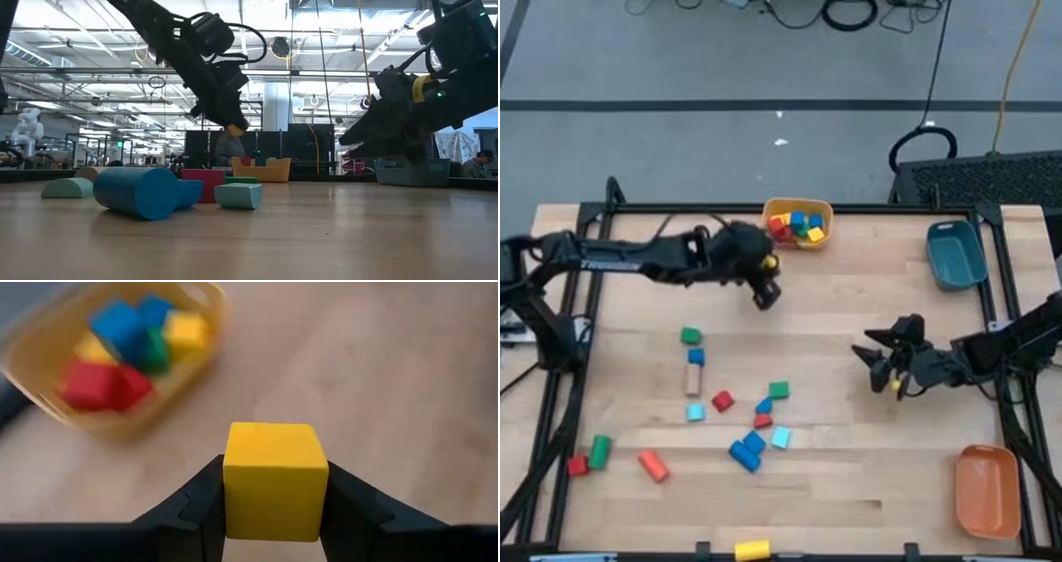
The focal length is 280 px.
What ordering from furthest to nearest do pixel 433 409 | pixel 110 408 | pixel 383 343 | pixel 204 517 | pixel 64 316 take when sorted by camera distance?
pixel 383 343 > pixel 433 409 > pixel 64 316 > pixel 110 408 > pixel 204 517

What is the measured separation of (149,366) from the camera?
224 millimetres

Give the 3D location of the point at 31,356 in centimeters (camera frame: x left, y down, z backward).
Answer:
(15.7, -4.7, -19.4)

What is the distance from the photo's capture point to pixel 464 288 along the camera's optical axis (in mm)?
321

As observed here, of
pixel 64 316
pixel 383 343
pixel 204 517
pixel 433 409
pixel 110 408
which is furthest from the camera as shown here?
pixel 383 343

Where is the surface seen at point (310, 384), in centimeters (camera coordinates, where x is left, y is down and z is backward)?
(-5.6, -3.4, -25.5)

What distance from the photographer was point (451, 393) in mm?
260

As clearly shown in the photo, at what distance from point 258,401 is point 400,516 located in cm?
18.8

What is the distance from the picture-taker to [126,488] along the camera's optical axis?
0.204 m

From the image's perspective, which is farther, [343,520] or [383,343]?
[383,343]

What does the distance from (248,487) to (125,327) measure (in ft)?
0.550

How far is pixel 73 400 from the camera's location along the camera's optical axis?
17.4 centimetres

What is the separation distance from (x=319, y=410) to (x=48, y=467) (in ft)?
0.734

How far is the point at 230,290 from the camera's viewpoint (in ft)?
0.980

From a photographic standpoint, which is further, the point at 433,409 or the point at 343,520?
the point at 433,409

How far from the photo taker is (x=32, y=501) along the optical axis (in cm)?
19.6

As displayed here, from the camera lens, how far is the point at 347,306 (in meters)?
0.300

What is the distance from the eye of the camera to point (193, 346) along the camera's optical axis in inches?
8.91

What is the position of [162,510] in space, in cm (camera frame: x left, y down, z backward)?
(2.0, 2.1, -6.4)

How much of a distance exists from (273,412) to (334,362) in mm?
83

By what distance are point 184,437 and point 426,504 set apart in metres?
0.198

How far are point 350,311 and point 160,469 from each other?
9.80 inches

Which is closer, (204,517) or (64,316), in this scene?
(204,517)
